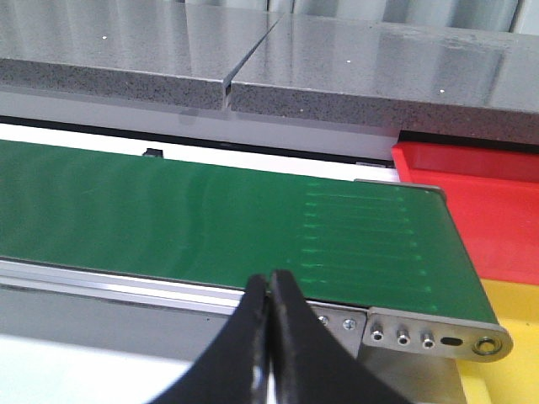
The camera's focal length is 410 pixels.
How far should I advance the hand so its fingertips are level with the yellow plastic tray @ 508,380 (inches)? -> 4.8
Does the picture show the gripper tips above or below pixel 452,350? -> above
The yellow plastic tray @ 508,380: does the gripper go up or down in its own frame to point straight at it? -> down
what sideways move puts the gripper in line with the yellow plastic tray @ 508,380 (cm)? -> right: 15.9
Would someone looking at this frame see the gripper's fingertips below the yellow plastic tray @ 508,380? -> no
